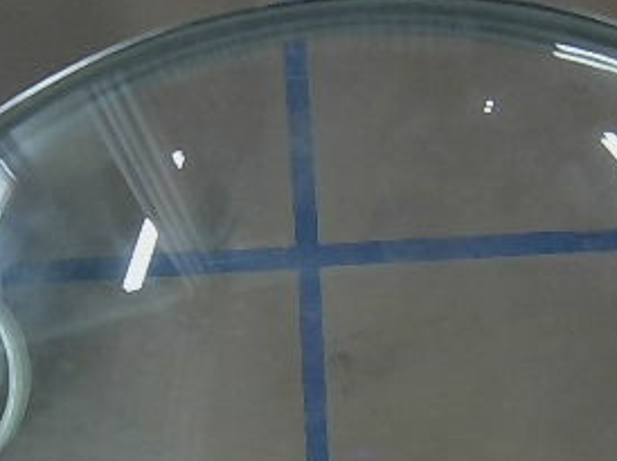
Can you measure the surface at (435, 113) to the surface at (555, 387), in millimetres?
139 mm.
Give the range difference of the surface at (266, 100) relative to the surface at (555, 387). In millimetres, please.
-74 mm.
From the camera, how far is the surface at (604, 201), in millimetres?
436 mm.
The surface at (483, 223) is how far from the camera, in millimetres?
447 mm.
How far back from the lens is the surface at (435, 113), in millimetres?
411 mm.
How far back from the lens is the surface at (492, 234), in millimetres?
450 mm.
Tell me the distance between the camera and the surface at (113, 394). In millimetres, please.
427 mm.
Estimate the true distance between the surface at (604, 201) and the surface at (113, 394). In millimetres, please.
219 mm.
